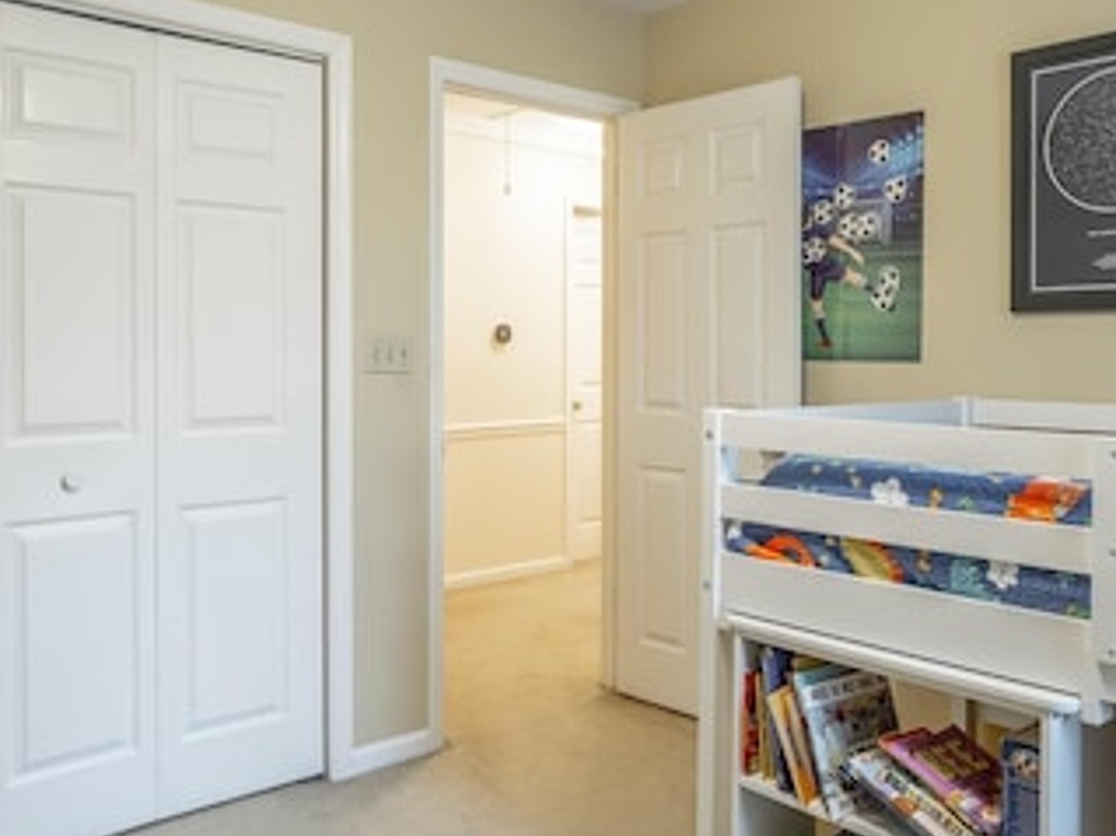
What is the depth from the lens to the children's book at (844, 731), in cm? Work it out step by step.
Opposite edges: (812, 670), (843, 812)
Physical size across the view ≈ 28.1 cm
Size in the image = √((843 − 812)² + (812 − 670)²) = 145 px
Focal length ≈ 1050 px
Distance = focal length × physical size / size in the image = 1050 × 28.1 / 145 = 203.5 cm
